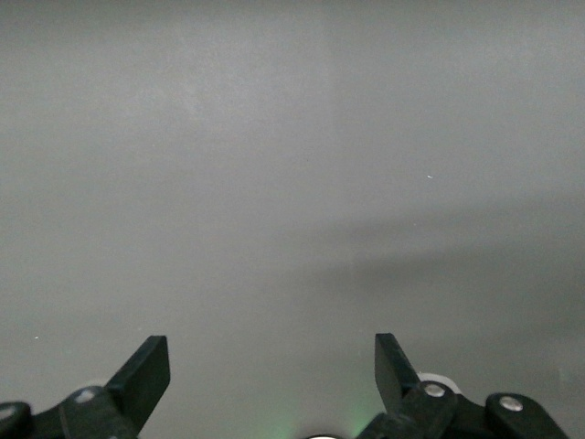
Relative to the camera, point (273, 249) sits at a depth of 58.0 cm.
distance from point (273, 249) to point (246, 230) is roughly 5.4 cm
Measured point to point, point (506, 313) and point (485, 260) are 10.7 cm apart.
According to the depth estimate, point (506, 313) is 60.3 cm from the camera.
